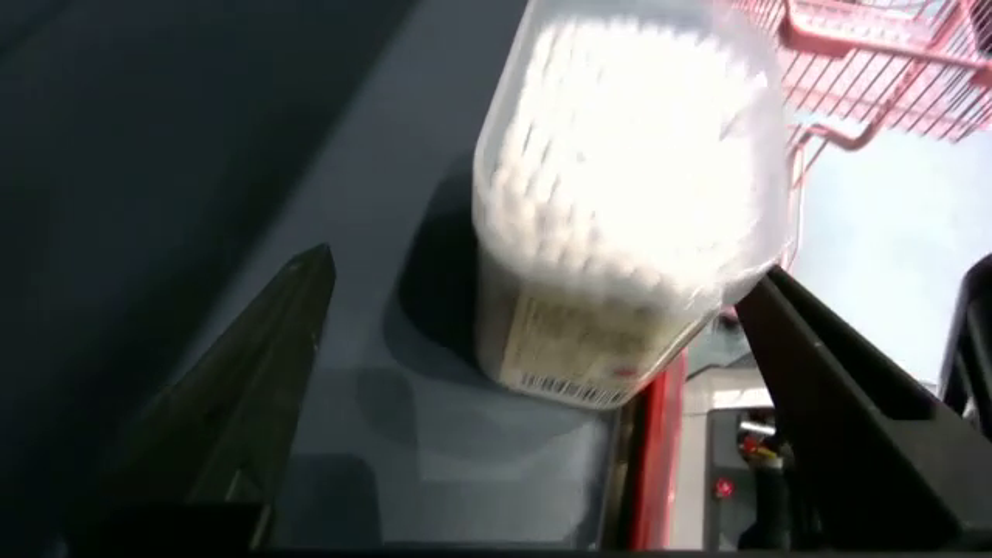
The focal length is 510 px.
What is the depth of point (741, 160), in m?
0.107
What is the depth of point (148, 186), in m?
0.197
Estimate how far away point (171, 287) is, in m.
0.177
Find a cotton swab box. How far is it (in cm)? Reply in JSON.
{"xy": [619, 202], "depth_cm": 10.0}
